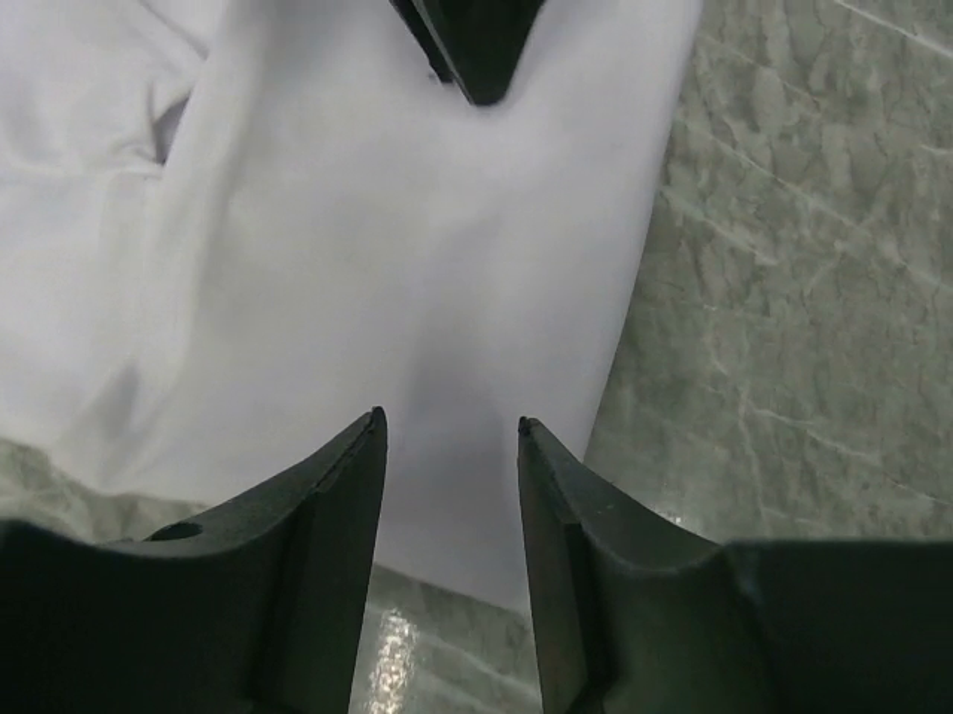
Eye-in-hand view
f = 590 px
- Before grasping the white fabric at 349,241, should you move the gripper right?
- No
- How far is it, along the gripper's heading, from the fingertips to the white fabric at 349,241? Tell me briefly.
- Close to 7.9 cm.
